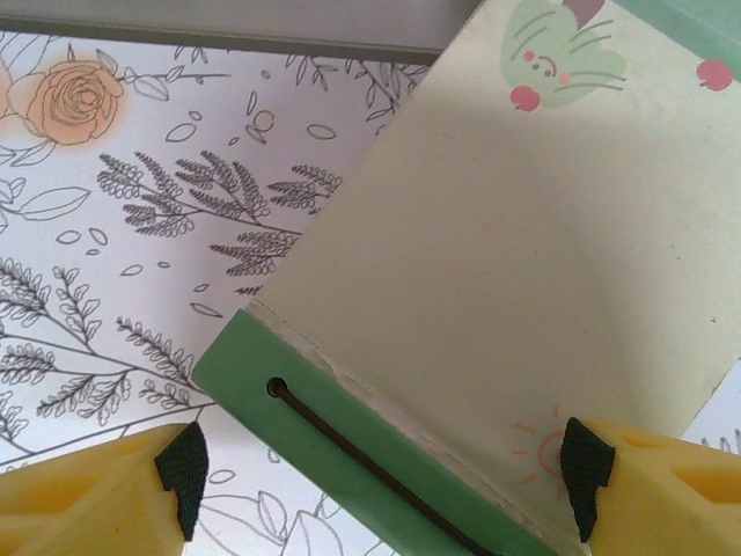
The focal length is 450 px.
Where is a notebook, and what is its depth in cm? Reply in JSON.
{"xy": [464, 266], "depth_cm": 10.7}
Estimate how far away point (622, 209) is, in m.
0.108
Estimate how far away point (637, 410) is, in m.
0.102
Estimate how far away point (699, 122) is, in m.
0.109
